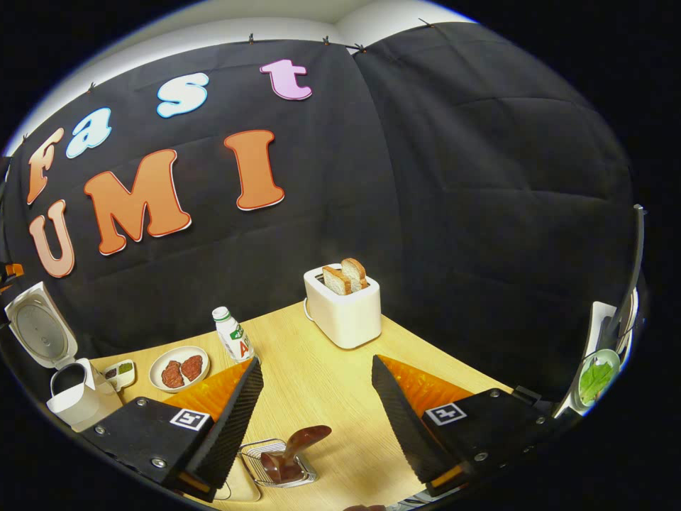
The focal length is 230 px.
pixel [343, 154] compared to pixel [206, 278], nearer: pixel [206, 278]
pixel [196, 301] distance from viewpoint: 21.8 in
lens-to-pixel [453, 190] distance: 27.6 in
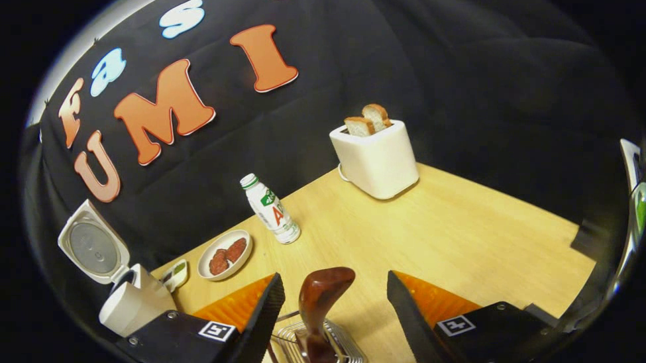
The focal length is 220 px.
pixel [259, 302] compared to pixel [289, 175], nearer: pixel [259, 302]
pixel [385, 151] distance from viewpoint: 14.8 in
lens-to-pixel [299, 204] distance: 24.1 in
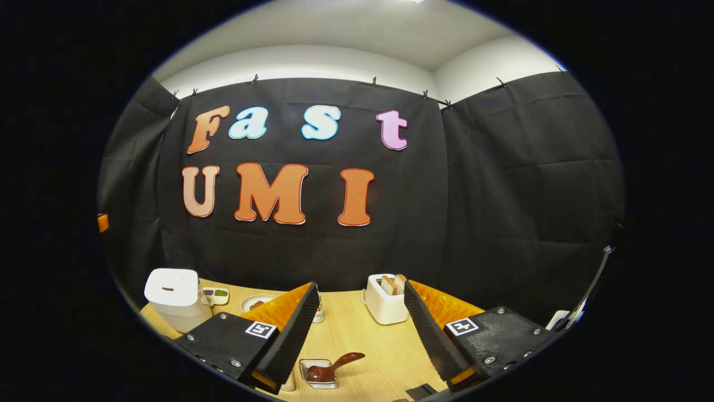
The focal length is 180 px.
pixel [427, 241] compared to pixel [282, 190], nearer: pixel [282, 190]
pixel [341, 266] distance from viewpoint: 34.9 in
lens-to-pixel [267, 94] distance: 30.0 in
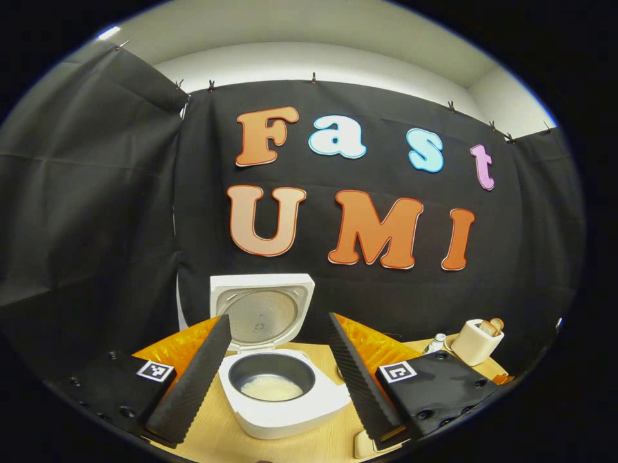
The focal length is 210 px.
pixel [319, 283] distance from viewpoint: 31.9 in
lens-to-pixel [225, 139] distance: 31.4 in
